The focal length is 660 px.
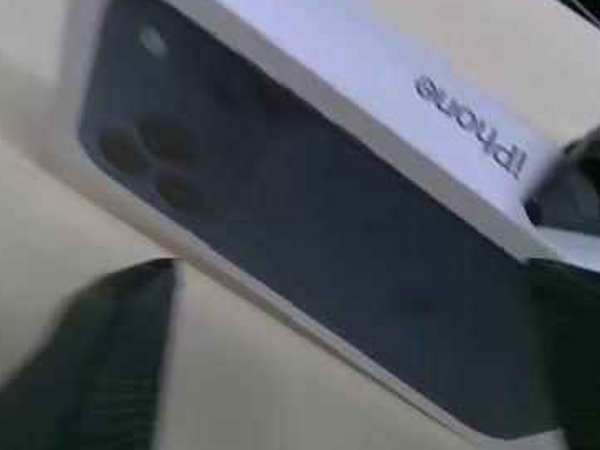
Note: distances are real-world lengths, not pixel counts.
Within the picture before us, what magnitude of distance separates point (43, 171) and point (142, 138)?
42 mm

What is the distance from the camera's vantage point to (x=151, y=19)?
0.471 ft

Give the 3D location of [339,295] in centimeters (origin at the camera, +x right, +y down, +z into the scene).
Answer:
(1.1, 2.0, 18.3)

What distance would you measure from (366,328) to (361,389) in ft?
0.07

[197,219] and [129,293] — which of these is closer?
[129,293]

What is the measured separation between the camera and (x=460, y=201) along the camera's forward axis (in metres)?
0.14

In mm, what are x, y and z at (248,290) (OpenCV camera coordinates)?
(-16, 20, 197)

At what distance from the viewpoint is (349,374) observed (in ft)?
0.66

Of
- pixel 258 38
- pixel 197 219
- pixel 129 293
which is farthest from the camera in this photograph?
pixel 197 219

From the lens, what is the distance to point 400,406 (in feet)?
0.67

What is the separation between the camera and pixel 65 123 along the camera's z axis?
0.18 metres

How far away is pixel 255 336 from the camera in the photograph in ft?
0.63

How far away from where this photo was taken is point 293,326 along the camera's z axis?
20.2 centimetres

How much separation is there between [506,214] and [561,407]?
0.199 ft

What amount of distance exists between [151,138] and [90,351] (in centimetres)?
10.6

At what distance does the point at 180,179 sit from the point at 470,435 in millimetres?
121

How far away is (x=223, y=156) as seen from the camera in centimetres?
16.3

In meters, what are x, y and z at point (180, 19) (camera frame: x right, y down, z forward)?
(-0.026, -0.045, 0.141)

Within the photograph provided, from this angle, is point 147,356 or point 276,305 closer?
point 147,356

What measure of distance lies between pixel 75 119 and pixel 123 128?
17mm

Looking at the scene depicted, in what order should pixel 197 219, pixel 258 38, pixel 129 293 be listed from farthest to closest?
1. pixel 197 219
2. pixel 258 38
3. pixel 129 293

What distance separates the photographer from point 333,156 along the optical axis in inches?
5.88

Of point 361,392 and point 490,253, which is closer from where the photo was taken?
point 490,253
